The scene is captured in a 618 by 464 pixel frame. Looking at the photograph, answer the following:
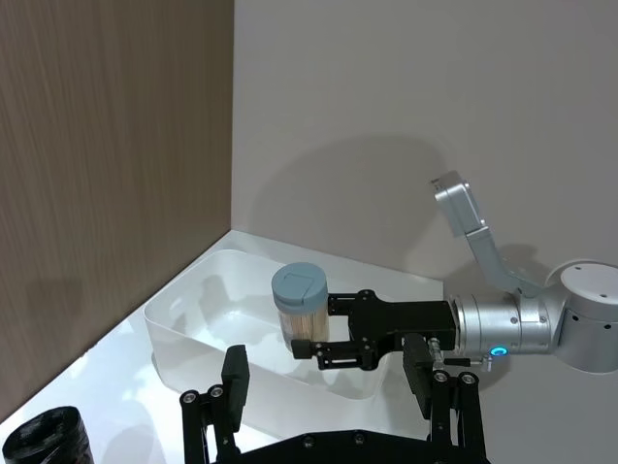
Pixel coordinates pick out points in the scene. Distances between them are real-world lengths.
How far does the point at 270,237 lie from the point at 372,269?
24.2 cm

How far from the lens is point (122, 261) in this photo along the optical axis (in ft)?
1.906

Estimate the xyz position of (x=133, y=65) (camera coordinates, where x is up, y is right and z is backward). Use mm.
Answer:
(223, -236, -507)

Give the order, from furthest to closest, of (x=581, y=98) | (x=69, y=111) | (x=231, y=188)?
(x=231, y=188)
(x=581, y=98)
(x=69, y=111)

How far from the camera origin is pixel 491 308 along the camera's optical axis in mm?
342

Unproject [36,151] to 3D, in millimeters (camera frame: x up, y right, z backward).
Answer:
(86, -294, -408)

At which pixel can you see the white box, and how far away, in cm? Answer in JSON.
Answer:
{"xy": [187, 314], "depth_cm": 56.2}

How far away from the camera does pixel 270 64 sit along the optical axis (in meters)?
0.719

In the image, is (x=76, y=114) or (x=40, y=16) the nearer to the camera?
(x=40, y=16)

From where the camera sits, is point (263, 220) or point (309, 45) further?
point (263, 220)

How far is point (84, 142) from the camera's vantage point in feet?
1.524

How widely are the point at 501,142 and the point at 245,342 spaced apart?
53.9 centimetres

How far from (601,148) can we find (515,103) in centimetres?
15.4

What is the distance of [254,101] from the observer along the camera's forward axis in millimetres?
762

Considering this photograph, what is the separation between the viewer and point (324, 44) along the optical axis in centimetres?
67.2

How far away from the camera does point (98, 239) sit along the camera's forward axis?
0.523 metres

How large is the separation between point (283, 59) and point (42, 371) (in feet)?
2.032

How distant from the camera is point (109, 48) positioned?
0.463 metres
